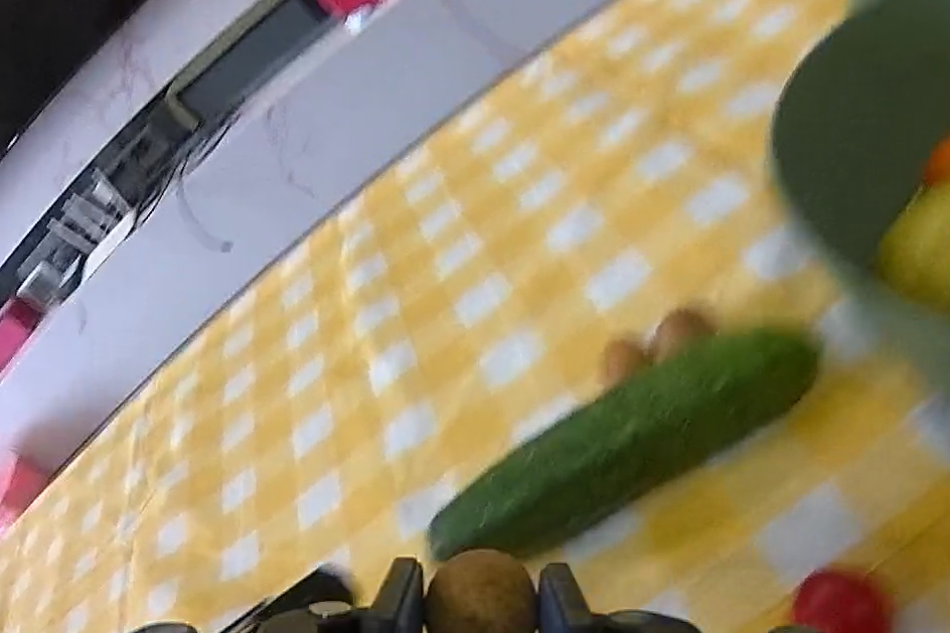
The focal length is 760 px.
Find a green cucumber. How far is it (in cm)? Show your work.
Position in the image: (686, 408)
Endpoints: (595, 399), (648, 491)
Span in pixels = sqrt((648 - 595)^2 + (491 - 399)^2) = 106 px
Physical span: about 3.6 cm
Depth = focal length * physical span / span in pixels = 760 * 3.6 / 106 = 25.8 cm
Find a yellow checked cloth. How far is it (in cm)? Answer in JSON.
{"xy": [452, 312], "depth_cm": 41.0}
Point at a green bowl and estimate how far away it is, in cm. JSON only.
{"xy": [938, 53], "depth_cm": 22.3}
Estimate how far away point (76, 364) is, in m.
1.762
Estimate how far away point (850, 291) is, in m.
0.170
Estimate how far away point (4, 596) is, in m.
0.595
